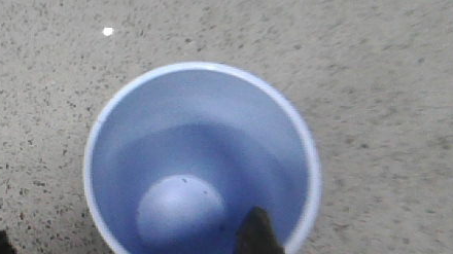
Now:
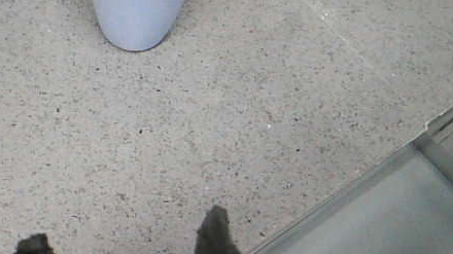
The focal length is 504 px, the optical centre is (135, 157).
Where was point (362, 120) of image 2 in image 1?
out of view
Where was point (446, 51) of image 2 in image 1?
out of view
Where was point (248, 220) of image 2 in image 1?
out of view
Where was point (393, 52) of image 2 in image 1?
out of view
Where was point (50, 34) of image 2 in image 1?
out of view
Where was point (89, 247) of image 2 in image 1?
out of view
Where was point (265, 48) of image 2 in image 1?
out of view
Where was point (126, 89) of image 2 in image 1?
out of view
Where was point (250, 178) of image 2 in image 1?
out of view
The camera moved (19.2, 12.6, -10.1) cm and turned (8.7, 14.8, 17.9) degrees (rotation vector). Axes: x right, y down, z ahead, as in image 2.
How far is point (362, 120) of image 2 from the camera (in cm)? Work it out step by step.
Match in image 1: out of view, so can't triangulate
Depth by eye ≈ 38.5 cm
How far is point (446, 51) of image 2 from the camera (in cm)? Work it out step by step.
Match in image 1: out of view, so can't triangulate
Depth by eye ≈ 42.3 cm
